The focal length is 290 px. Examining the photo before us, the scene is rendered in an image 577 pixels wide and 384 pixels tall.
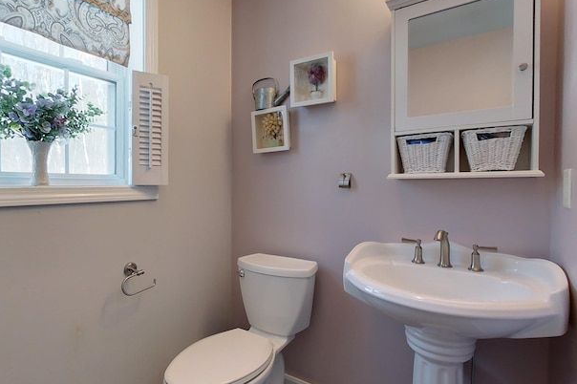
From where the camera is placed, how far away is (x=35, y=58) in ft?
3.61

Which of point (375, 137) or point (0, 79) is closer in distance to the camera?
point (0, 79)

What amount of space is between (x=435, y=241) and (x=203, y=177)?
1.21 m

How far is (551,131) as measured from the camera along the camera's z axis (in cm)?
104

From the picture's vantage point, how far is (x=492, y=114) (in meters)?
1.05

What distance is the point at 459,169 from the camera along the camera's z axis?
114 cm

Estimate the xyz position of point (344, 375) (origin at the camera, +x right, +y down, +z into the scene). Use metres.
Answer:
(0.28, 0.93, 1.48)

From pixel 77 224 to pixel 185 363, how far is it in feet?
2.24

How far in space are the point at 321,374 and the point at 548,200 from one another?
1311 mm

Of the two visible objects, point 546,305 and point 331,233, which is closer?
point 546,305

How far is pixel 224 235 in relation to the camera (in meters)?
1.81

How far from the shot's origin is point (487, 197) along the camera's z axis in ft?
3.78

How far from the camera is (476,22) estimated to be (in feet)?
3.66

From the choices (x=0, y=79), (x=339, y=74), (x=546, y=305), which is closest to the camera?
(x=546, y=305)

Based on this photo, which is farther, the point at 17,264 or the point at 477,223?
the point at 477,223

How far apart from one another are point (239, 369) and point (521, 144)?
1318 millimetres

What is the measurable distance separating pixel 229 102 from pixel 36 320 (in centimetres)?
138

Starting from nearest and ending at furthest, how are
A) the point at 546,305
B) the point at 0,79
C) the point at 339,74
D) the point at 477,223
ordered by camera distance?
the point at 546,305 → the point at 0,79 → the point at 477,223 → the point at 339,74

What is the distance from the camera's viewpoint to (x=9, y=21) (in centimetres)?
92

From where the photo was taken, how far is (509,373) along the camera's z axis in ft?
3.73

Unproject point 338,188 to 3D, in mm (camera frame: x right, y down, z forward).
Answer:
(253, -17, 1468)

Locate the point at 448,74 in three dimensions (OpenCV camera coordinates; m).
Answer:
(0.65, -0.47, 1.18)

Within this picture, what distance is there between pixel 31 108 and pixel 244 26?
1.24 metres
